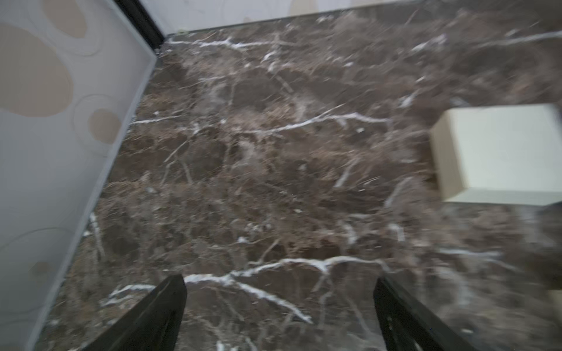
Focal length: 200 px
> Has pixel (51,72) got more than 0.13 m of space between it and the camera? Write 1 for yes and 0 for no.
1
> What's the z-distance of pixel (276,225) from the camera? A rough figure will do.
The camera is 22 cm from pixel (276,225).
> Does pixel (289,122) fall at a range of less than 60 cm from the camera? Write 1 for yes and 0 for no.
1
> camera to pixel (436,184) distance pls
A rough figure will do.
Estimated at 20 cm.
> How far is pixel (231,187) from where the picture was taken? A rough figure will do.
Roughly 25 cm from the viewpoint.
